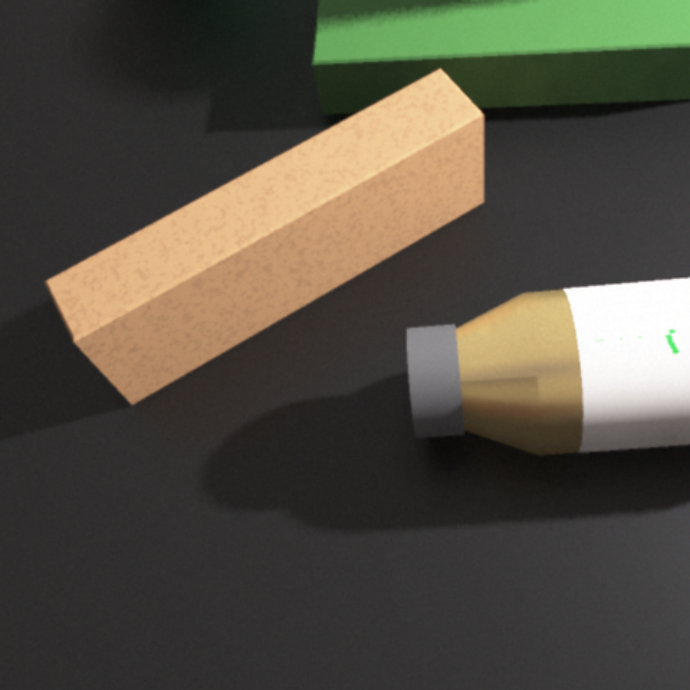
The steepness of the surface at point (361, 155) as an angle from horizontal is 0°.
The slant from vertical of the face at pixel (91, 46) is 90°.
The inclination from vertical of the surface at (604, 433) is 15°.
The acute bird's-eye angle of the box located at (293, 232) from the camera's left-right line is 30°.
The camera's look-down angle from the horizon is 61°.
